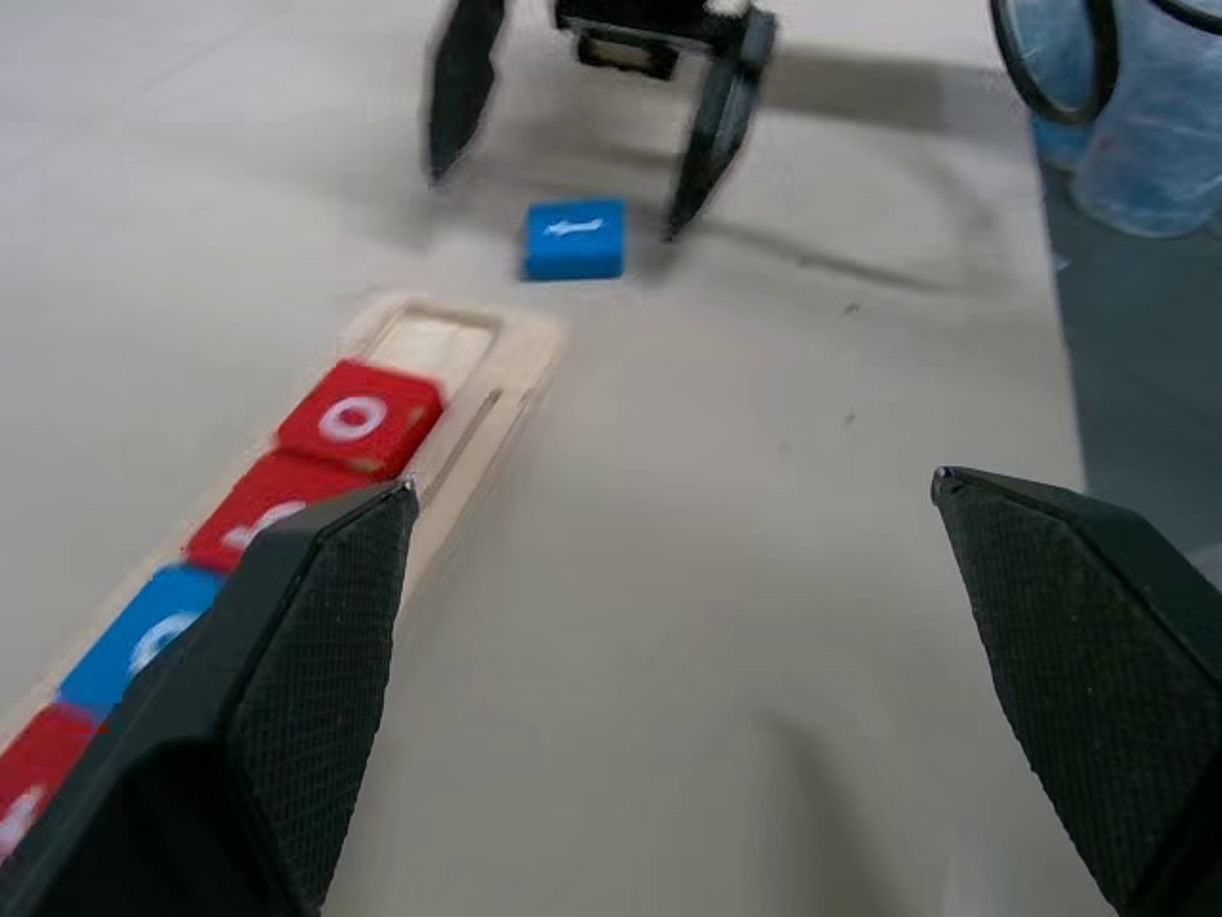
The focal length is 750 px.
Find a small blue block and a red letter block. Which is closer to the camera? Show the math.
Small blue block: pixel (575, 239), depth ~ 23.2 cm
Red letter block: pixel (367, 415), depth ~ 18.4 cm
Depths: 18.4 < 23.2
Closer: red letter block
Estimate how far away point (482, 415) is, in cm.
19.2
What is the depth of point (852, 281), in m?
0.23
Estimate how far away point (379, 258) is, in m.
0.24
